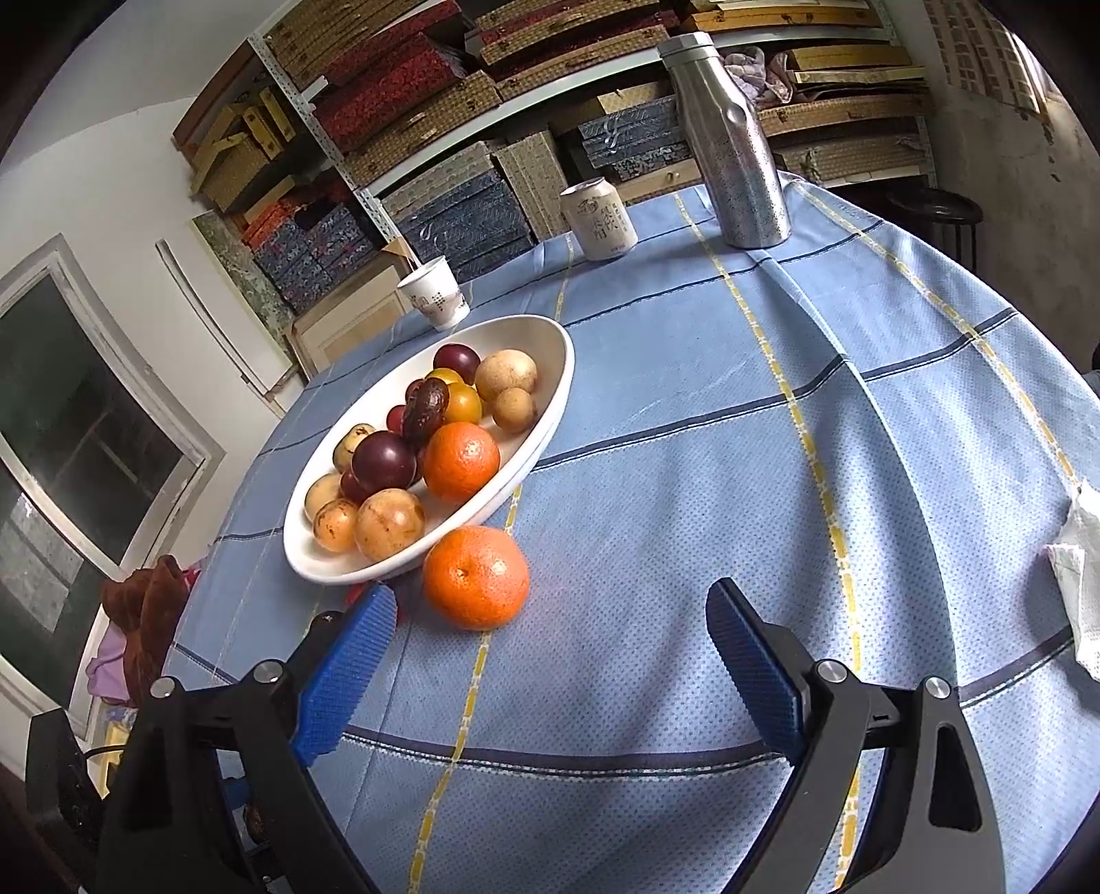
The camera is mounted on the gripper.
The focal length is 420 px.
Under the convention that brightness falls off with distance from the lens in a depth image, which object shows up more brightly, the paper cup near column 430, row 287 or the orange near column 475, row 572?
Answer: the orange
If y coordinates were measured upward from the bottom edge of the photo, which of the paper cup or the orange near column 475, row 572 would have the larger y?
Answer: the paper cup
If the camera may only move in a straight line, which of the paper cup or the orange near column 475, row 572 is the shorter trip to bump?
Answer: the orange
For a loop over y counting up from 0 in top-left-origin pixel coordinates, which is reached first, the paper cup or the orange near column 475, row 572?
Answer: the paper cup
